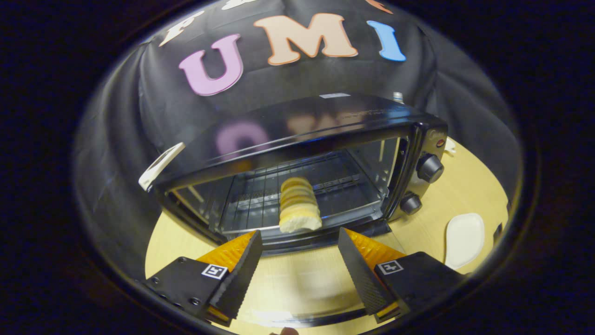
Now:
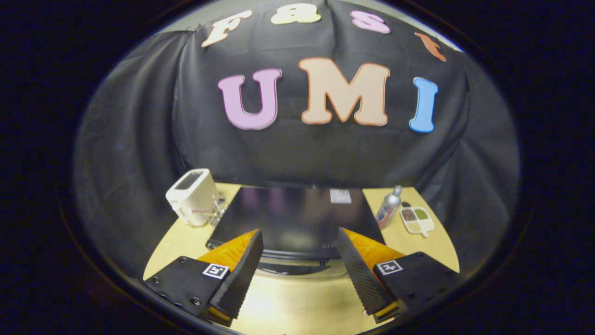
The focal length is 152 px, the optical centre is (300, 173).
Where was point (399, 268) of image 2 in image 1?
on the gripper
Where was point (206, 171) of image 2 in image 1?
[179, 144]
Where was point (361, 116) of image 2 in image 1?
[330, 51]
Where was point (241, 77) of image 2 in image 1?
[201, 51]
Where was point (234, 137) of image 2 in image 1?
[206, 108]
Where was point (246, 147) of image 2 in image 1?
[218, 112]
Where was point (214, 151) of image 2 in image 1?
[188, 131]
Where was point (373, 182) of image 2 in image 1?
hidden
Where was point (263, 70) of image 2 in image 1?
[221, 38]
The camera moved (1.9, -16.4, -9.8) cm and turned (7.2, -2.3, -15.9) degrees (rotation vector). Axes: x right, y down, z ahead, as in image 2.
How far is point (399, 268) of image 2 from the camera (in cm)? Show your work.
Match in image 1: it moves with the camera, so can't triangulate
Estimated depth ≈ 5.6 cm
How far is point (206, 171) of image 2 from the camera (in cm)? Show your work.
Match in image 1: (179, 144)
Lens distortion: too large to triangulate
Estimated depth ≈ 54.4 cm
